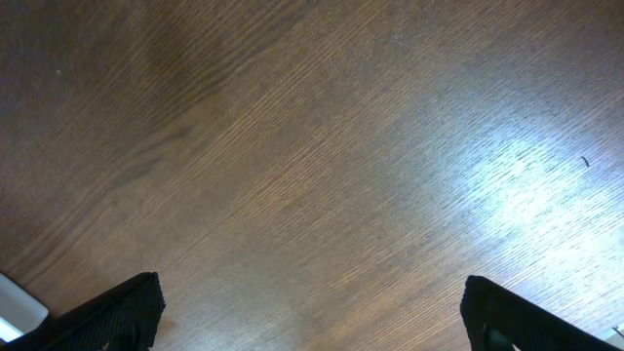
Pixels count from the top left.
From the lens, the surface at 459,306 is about 28.8 cm away.
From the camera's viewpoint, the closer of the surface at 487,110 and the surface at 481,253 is the surface at 487,110.
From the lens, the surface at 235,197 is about 26.8 cm away.
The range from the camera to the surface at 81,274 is 30.1 cm.
